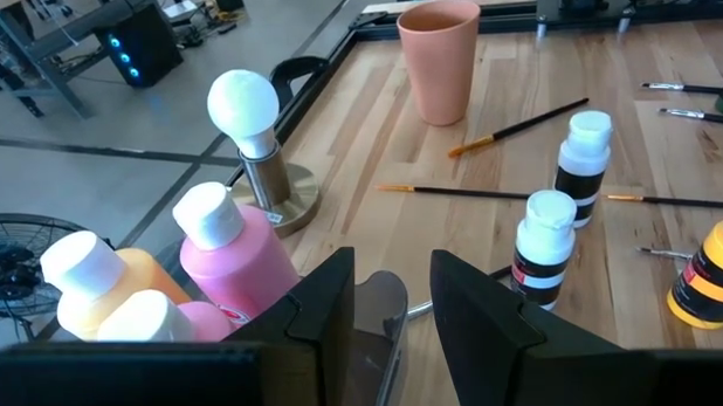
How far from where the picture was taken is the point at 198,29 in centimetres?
361.7

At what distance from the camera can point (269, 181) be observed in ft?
1.205

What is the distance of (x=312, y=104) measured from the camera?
56.6cm

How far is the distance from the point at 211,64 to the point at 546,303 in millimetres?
3410

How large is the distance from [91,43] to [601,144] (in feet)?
12.790

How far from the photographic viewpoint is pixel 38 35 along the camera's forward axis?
2.790m

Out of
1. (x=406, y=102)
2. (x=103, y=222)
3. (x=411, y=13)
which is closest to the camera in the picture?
(x=411, y=13)

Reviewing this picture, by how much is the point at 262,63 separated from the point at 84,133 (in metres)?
1.374

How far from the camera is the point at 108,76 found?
134.65 inches

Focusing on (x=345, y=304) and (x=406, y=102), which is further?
(x=406, y=102)

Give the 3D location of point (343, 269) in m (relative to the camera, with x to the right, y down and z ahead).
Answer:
(-0.004, 0.016, 0.089)

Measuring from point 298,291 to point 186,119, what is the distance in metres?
2.766

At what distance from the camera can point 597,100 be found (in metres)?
0.441

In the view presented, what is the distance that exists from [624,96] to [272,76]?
0.472m

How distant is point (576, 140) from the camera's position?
10.69 inches

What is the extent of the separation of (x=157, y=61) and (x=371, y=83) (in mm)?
3172

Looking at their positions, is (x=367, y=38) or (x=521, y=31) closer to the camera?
(x=521, y=31)

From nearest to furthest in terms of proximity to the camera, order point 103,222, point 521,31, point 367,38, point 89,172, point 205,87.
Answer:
point 521,31 < point 367,38 < point 103,222 < point 89,172 < point 205,87

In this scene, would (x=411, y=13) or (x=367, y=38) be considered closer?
(x=411, y=13)

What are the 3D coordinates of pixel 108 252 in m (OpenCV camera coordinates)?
(-0.123, 0.024, 0.182)

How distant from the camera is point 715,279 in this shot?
21.9 cm

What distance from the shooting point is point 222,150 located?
2.153 meters

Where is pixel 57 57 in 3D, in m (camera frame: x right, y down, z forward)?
(-2.294, -1.096, 2.833)
